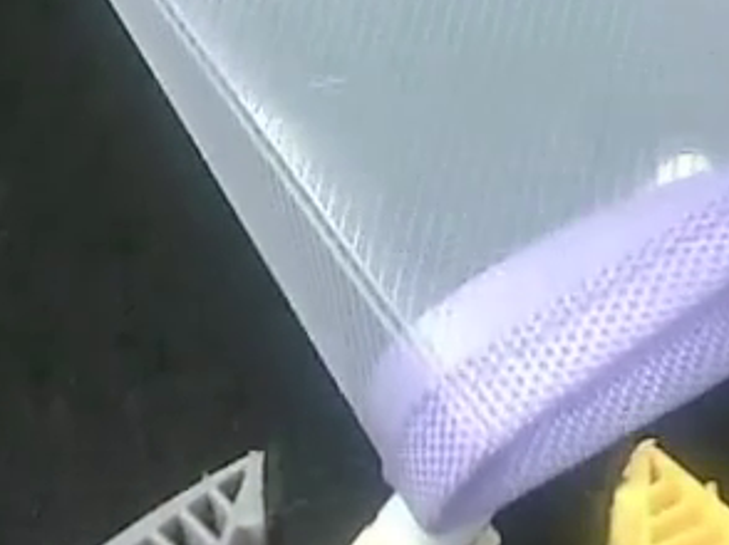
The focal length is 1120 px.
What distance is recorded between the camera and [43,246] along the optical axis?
7.44 inches

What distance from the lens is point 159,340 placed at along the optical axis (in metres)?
0.180

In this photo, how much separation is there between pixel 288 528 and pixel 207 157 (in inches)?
2.62

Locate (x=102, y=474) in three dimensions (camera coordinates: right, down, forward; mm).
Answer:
(-40, 31, 172)

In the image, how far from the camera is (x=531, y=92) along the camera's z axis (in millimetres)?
191

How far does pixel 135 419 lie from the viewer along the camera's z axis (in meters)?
0.175

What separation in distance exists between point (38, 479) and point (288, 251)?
0.173 feet

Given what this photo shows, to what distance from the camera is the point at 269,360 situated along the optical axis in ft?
0.585

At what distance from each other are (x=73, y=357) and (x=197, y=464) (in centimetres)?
2.7

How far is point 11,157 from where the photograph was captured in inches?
7.75

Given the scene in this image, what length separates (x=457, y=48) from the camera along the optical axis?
7.75 inches

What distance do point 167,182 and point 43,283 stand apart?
27mm

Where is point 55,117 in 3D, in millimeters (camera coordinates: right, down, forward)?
(-54, -27, 200)

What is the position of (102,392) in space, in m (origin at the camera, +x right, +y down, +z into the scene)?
(-0.041, 0.019, 0.177)

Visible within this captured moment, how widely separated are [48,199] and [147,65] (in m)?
0.031

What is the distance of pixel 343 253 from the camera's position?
180 mm

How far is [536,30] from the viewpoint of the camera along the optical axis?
0.646 ft

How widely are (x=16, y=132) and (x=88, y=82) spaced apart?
0.015 metres
